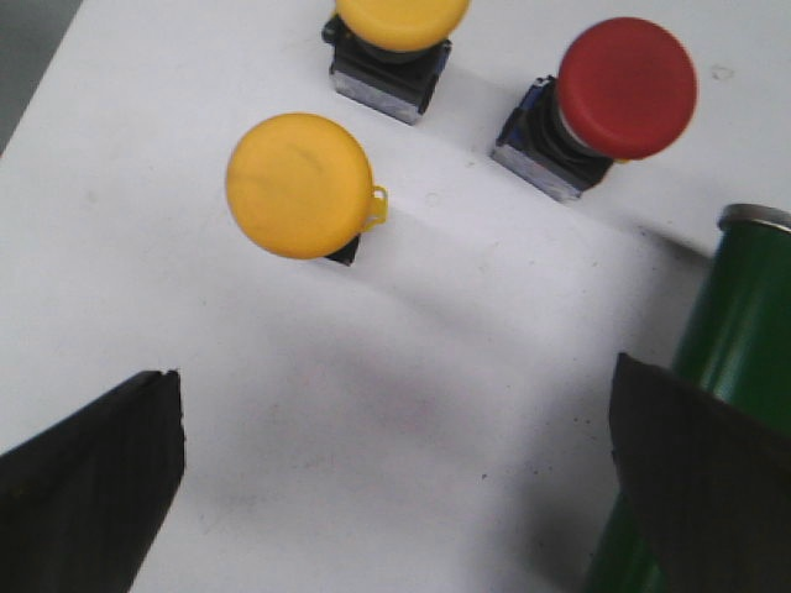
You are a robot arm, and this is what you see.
(1) How much jaw opening does the red-capped button located at (627, 85) require in meters? Answer in a sentence.
Solution: Side to side, the width of the red-capped button located at (627, 85) is about 0.038 m.
(2) Give me the range from the camera to the yellow-capped button located at (397, 25). (in meters) Answer in a sentence.
Solution: Relative to the camera, the yellow-capped button located at (397, 25) sits at a depth of 0.162 m.
